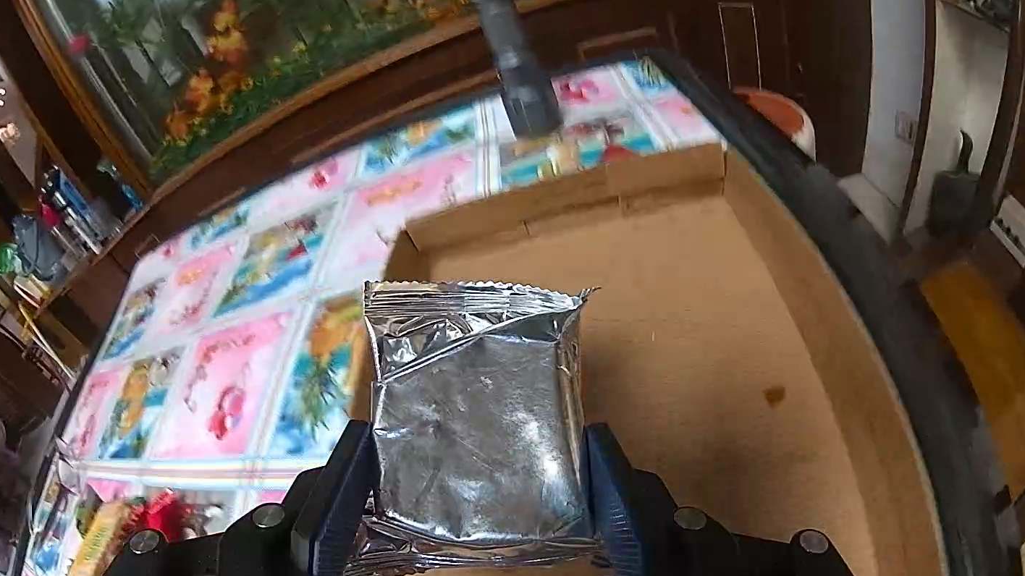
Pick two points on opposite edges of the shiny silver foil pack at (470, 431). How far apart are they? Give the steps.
True span ≈ 5.3 cm
Opposite edges: (373, 431), (582, 431)
Apparent span = 582 - 373 = 209 px
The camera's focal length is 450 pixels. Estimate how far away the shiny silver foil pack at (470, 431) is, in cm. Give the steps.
Depth = focal length · true span / apparent span = 450 · 5.3 / 209 = 11.4 cm
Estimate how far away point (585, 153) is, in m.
0.324
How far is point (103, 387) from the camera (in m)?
0.403
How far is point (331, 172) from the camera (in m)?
0.472
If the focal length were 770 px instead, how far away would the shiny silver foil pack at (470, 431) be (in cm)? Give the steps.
Depth = focal length · true span / apparent span = 770 · 5.3 / 209 = 19.5 cm
